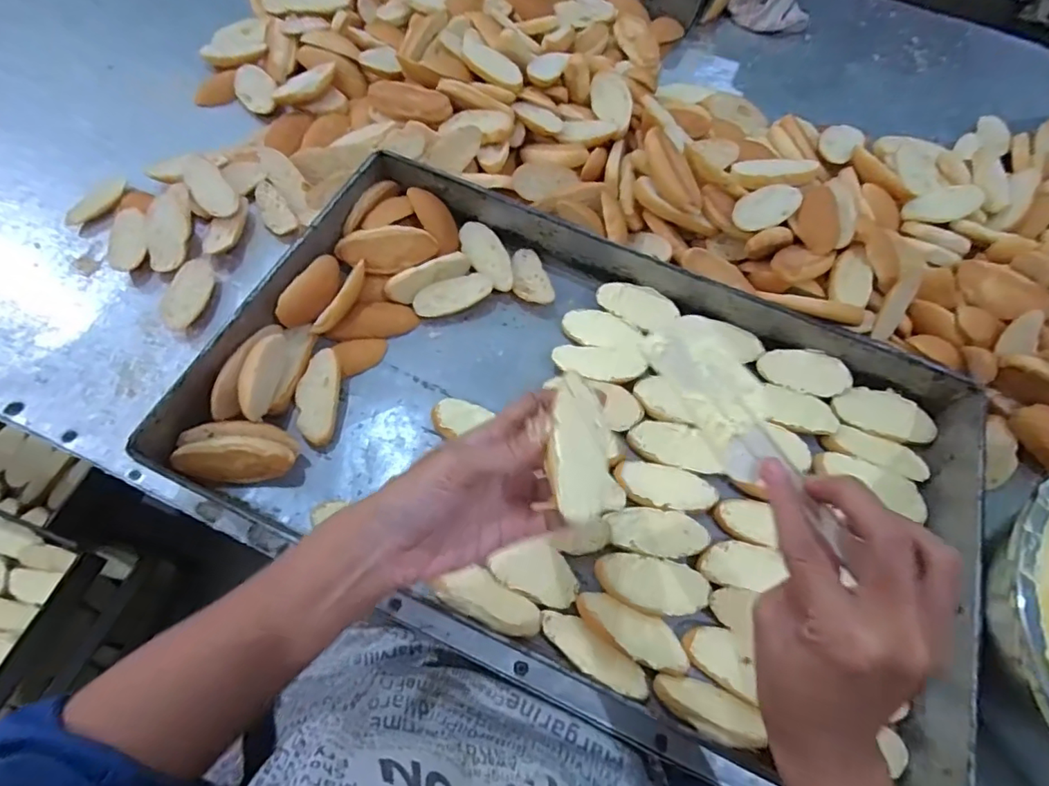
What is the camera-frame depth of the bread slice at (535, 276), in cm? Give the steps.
Edge pixels: (520, 248), (543, 305)
Real size across the line of sight ≈ 6.2 cm
Size in the image = √((543 - 520)² + (305 - 248)²) = 61 px
Focal length ≈ 530 px
Distance = focal length × real size / size in the image = 530 × 6.2 / 61 = 53.9 cm
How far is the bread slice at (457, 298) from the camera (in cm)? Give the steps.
Edge pixels: (412, 306), (493, 285)
Real size across the line of sight ≈ 8.3 cm
Size in the image = √((493 - 412)² + (306 - 285)²) = 84 px
Distance = focal length × real size / size in the image = 530 × 8.3 / 84 = 52.4 cm
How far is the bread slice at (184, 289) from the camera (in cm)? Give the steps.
Edge pixels: (208, 259), (168, 327)
Real size across the line of sight ≈ 7.7 cm
Size in the image = √((208 - 168)² + (327 - 259)²) = 79 px
Distance = focal length × real size / size in the image = 530 × 7.7 / 79 = 51.7 cm
